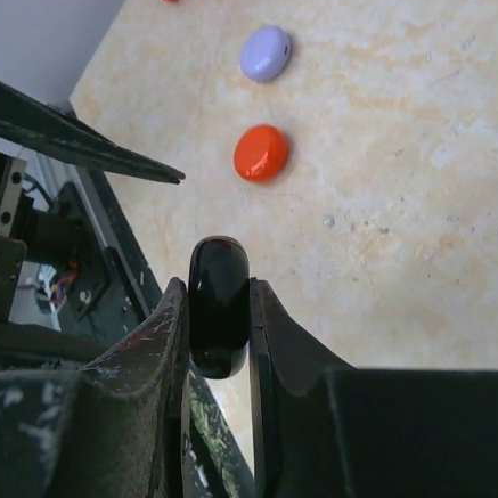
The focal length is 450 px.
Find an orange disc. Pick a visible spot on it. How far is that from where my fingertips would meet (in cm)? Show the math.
Where the fingertips would meet: pixel (229, 289), depth ~ 14.9 cm
Orange disc: pixel (261, 150), depth ~ 35.5 cm
Ahead = object depth - fingertip depth = 35.5 - 14.9 = 20.6 cm
Right of the fingertips ~ 2.1 cm
Down from the fingertips ~ -8.1 cm
Distance = sqrt(ahead**2 + right**2 + down**2) = sqrt(20.6**2 + 2.1**2 + (-8.1)**2) = 22.2 cm
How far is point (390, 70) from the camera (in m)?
0.32
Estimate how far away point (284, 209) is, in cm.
35.2
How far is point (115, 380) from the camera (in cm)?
7.2
